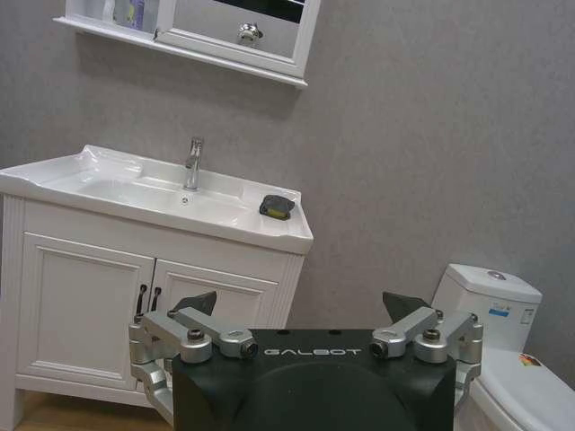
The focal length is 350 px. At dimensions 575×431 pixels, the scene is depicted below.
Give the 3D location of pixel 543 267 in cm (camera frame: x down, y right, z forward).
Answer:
(20.1, 104.6, 139.5)

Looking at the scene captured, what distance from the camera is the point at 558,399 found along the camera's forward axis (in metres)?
1.108

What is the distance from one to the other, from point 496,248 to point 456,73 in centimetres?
68.6

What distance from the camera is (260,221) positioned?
110.7cm

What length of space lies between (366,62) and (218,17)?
498mm

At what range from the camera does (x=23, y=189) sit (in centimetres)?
82.5

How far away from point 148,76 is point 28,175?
0.523m

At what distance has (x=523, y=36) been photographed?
1.161 meters

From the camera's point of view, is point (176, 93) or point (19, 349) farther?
point (176, 93)

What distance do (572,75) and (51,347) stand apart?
6.034ft

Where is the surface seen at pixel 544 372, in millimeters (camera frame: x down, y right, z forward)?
(554, 931, 1239)

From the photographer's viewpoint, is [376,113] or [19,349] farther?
[376,113]

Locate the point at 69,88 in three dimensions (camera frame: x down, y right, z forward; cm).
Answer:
(-44.0, -72.7, 118.9)

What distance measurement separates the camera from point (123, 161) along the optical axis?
4.011 ft

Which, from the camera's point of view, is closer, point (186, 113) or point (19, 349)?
point (19, 349)

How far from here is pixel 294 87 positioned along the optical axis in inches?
47.04

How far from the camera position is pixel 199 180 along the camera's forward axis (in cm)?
126.8

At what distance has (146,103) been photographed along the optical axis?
1209mm

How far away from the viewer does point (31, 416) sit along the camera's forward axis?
1023mm

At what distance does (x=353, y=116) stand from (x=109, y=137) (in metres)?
0.864

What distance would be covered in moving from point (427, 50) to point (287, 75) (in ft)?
1.601
